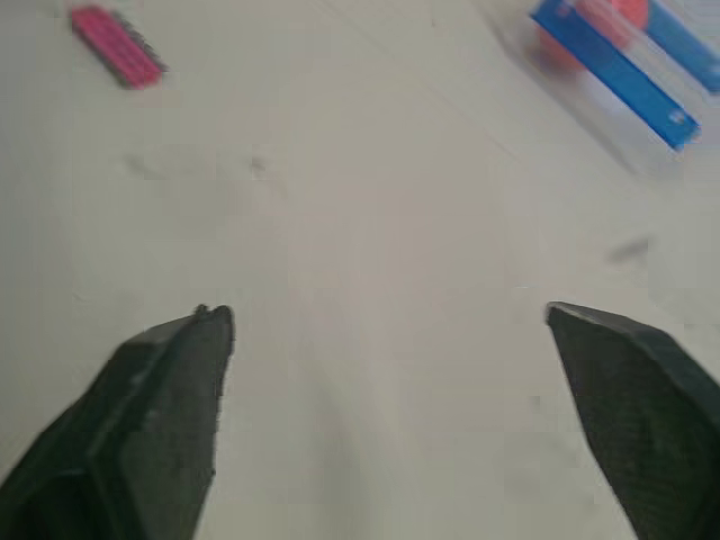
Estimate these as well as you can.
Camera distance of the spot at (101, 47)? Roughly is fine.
21 cm
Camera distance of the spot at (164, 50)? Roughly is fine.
22 cm
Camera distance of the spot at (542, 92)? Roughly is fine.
34 cm
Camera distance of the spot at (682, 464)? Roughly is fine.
6 cm
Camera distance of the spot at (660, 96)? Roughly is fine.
31 cm
